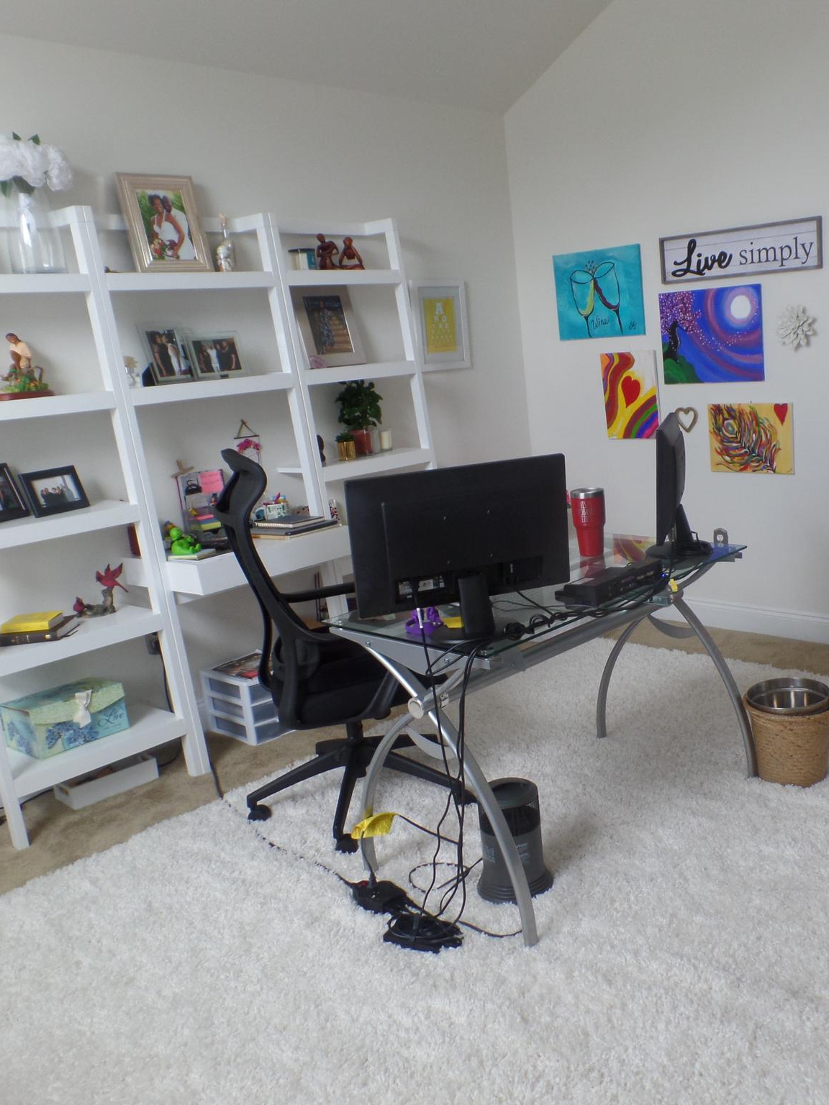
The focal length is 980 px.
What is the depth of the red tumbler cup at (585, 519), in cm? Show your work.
Opposite edges: (586, 487), (591, 558)
Physical span: about 21.5 cm
Apparent span = sqrt((591 - 586)^2 + (558 - 487)^2) = 71 px
Distance = focal length * physical span / apparent span = 980 * 21.5 / 71 = 296.8 cm
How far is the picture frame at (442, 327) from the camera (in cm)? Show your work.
Opposite edges: (438, 285), (447, 369)
Physical span: about 39.9 cm
Apparent span = sqrt((447 - 438)^2 + (369 - 285)^2) = 84 px
Distance = focal length * physical span / apparent span = 980 * 39.9 / 84 = 465.5 cm
